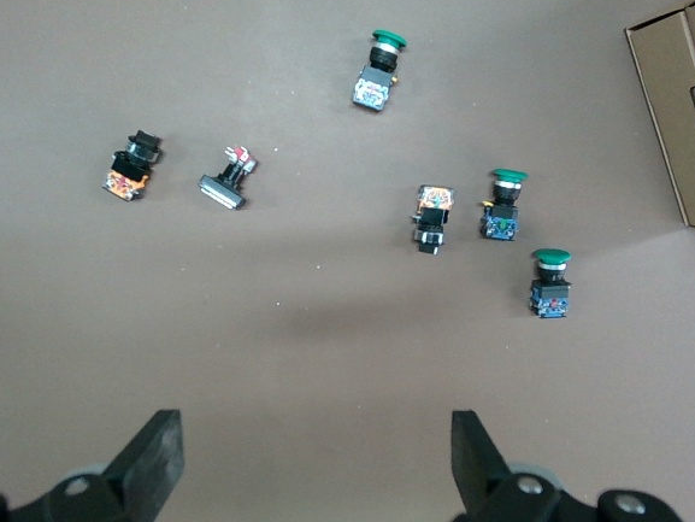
real distance pixel (x=440, y=144) to pixel (x=233, y=200): 0.24 m
pixel (x=524, y=258) depth from viewpoint: 0.56 m
pixel (x=263, y=263) depth: 0.56 m
pixel (x=155, y=311) distance from lens: 0.57 m
measured depth of pixel (x=445, y=320): 0.58 m
sensor-to-pixel (x=440, y=144) distance: 0.53 m
distance from pixel (x=155, y=311) to pixel (x=445, y=320): 0.36 m
point-to-point distance pixel (x=263, y=263)–pixel (x=524, y=258): 0.31 m
